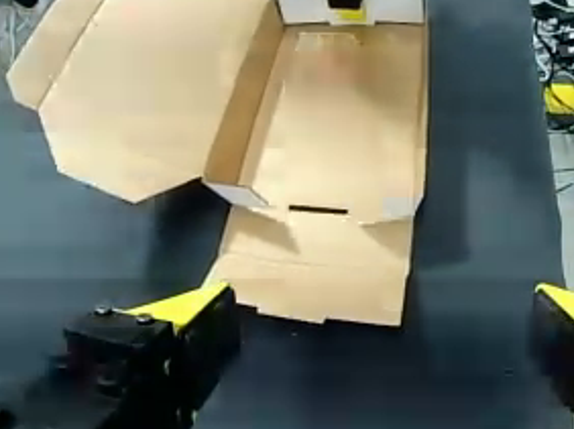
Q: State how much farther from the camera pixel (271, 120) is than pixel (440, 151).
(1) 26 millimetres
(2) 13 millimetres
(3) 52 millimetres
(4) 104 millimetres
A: (3) 52 millimetres
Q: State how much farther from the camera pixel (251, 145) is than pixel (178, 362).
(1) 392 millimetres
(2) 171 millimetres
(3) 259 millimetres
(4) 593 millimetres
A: (3) 259 millimetres
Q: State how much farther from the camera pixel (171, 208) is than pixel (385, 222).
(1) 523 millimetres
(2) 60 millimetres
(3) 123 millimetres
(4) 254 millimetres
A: (2) 60 millimetres
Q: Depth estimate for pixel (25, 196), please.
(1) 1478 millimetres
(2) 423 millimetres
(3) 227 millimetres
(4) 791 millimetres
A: (2) 423 millimetres
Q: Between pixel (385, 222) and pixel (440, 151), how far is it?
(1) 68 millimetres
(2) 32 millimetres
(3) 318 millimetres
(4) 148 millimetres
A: (1) 68 millimetres
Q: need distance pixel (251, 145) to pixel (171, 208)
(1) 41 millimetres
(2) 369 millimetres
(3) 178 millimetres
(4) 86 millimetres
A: (4) 86 millimetres
